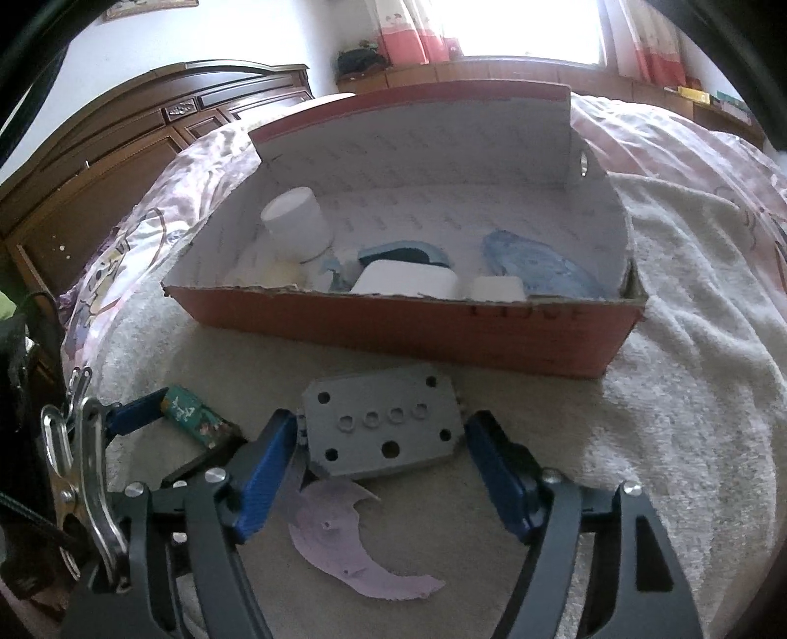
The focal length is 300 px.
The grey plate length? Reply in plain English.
I make the grey plate about 61 mm.
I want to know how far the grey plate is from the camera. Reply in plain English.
Depth: 112 mm.
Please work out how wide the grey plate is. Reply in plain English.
I'd say 42 mm.
